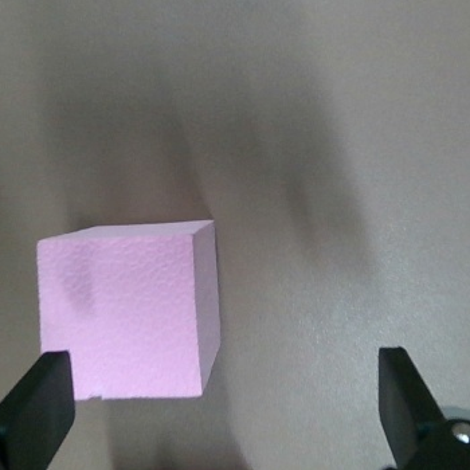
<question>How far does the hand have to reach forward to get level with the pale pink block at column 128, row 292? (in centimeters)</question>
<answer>~2.4 centimeters.</answer>
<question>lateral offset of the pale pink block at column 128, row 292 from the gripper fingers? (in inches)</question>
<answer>1.4 inches left.</answer>
